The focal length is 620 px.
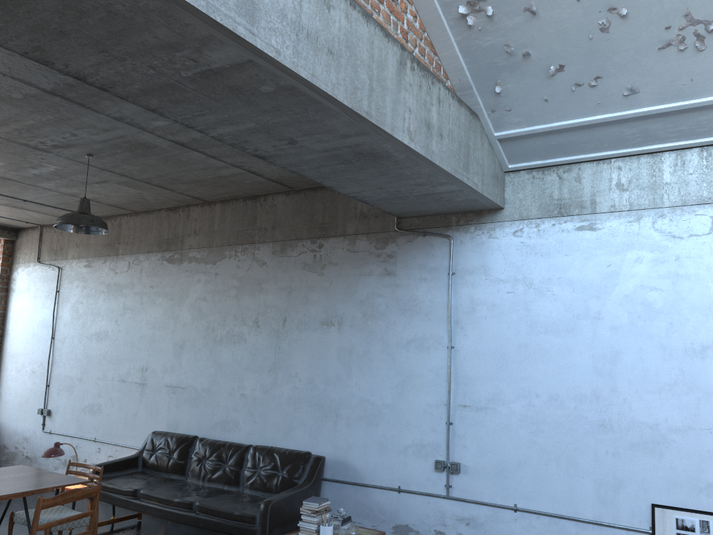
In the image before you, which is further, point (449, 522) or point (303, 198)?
point (303, 198)

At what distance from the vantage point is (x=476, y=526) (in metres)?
5.45

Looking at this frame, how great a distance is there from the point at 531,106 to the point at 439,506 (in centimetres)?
362

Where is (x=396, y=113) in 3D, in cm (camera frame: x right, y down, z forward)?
(26, -99, 400)

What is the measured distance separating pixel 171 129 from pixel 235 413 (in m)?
3.40

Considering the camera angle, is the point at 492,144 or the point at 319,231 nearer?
the point at 492,144

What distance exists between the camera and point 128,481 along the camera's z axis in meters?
6.66

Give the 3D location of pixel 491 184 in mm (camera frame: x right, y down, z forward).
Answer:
(1188, -728, 5446)

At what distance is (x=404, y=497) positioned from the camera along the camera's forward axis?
19.2 feet

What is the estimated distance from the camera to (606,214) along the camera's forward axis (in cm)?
523

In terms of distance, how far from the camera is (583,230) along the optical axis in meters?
5.31

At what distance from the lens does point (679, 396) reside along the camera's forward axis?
187 inches

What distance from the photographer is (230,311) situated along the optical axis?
7385 millimetres

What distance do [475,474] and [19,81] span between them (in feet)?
15.9

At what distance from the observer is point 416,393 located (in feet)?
19.5

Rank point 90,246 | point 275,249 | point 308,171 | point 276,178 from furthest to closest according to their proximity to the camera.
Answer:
point 90,246, point 275,249, point 276,178, point 308,171

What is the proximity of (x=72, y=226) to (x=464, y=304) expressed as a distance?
3.95 meters

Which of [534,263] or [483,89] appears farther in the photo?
[534,263]

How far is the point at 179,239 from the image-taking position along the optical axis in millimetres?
8050

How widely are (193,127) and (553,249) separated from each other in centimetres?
323

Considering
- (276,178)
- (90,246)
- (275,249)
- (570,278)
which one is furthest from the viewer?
(90,246)

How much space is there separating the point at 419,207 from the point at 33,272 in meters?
6.96

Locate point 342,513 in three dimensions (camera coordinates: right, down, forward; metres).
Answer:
(-0.13, 2.23, 5.60)
